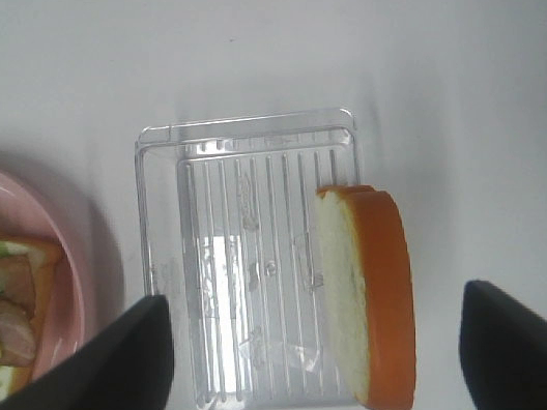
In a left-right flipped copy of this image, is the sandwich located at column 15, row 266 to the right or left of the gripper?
Right.
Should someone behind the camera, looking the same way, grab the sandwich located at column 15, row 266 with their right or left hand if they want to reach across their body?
Right.
